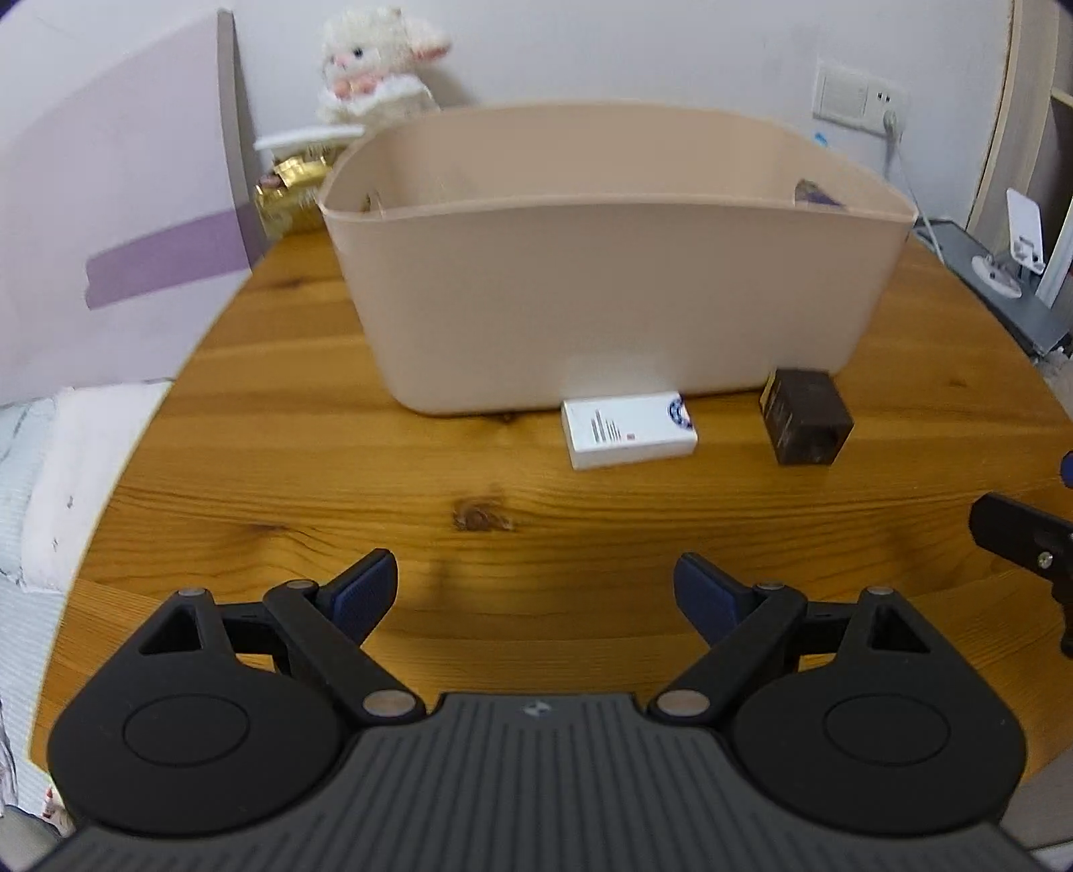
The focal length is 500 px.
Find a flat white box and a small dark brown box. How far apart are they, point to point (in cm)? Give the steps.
Flat white box: at (630, 428), depth ≈ 22.8 cm
Small dark brown box: at (804, 416), depth ≈ 20.9 cm
Gap in the image plane ≈ 8.1 cm
Depth gap = 22.8 - 20.9 = 1.9 cm
Distance = sqrt(gap in the image plane^2 + depth gap^2) = sqrt(8.1^2 + 1.9^2) = 8.3 cm
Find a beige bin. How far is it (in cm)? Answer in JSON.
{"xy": [617, 296], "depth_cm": 19.4}
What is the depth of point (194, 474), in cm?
23.6
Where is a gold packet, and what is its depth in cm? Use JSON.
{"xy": [292, 185], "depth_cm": 41.1}
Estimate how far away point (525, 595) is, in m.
0.19
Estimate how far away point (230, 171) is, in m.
0.49
